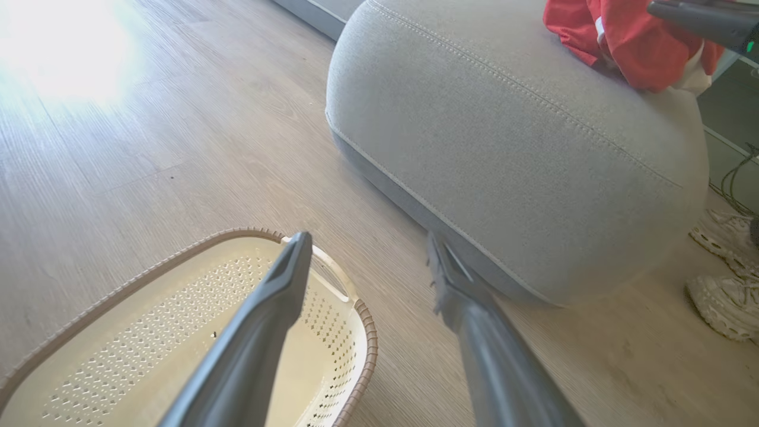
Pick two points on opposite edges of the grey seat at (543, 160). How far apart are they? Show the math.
Physical span ~ 53.3 cm
Endpoints: (341, 36), (676, 241)
Span in the image = sqrt((676 - 341)**2 + (241 - 36)**2) = 393 px
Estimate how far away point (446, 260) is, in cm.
9.1
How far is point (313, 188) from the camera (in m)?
0.61
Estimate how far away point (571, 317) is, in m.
0.57
